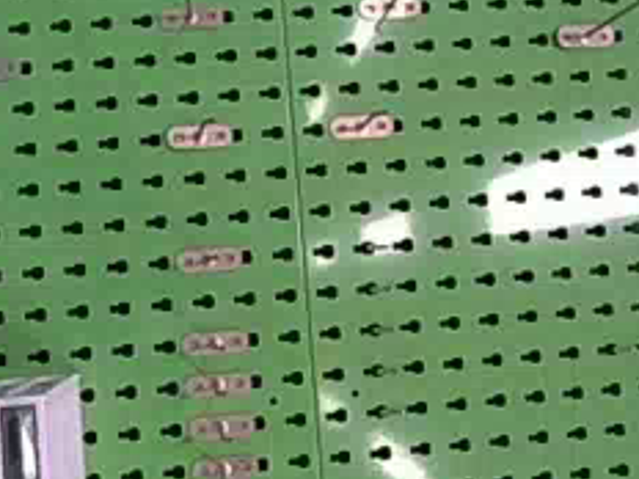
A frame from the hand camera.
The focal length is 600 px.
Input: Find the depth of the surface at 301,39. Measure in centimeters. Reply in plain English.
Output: The surface at 301,39 lies at roughly 75.1 centimeters from the camera.
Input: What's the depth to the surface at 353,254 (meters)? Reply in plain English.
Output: From where the picture was taken, the surface at 353,254 is about 0.742 meters away.
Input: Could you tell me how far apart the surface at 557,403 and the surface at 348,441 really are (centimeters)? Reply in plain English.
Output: The distance separating the surface at 557,403 and the surface at 348,441 is roughly 26.8 centimeters.
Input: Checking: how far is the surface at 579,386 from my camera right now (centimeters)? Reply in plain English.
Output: Along the camera's viewing axis, the surface at 579,386 is 78.4 centimeters out.
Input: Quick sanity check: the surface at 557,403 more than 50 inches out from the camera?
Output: No
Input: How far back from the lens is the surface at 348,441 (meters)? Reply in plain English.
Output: In camera coordinates, the surface at 348,441 has a depth of 0.724 meters.
